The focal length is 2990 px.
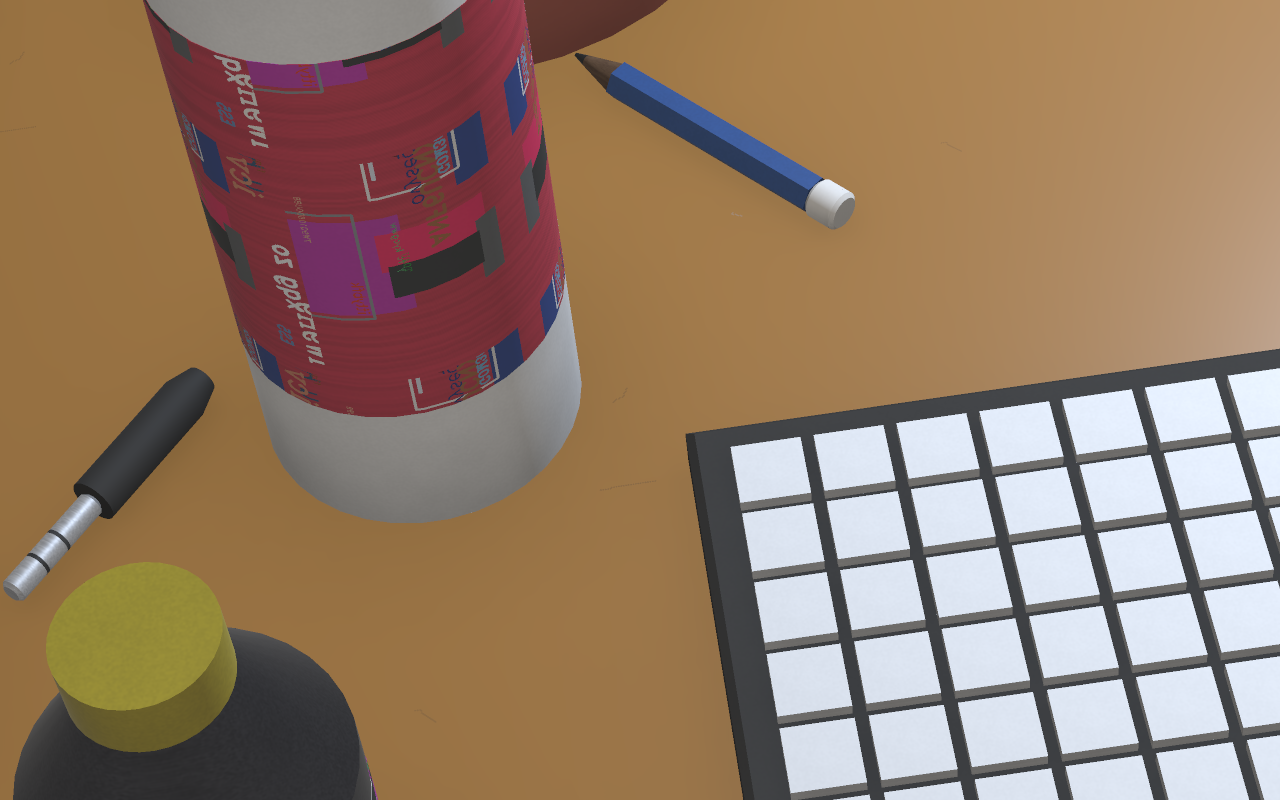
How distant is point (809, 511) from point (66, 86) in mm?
253

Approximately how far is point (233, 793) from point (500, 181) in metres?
0.164

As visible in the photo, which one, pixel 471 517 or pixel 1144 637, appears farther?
pixel 471 517

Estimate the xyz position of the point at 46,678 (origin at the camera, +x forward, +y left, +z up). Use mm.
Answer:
(674, 134, -63)

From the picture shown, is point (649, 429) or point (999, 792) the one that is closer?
point (999, 792)

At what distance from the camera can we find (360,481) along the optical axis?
682mm

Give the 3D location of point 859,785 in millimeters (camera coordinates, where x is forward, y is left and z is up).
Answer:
(621, -46, -80)

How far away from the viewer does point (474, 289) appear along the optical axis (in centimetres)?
63.9

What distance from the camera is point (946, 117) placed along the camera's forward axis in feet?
2.490

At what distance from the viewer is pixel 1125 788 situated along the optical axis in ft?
2.014

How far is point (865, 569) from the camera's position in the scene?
0.653m

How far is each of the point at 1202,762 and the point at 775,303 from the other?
16.8cm

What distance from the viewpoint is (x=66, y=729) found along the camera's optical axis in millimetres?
517

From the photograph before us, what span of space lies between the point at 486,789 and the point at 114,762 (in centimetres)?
15.0

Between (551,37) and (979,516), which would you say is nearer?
(979,516)

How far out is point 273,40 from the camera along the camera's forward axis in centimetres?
57.1

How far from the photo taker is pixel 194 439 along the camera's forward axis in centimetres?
71.3
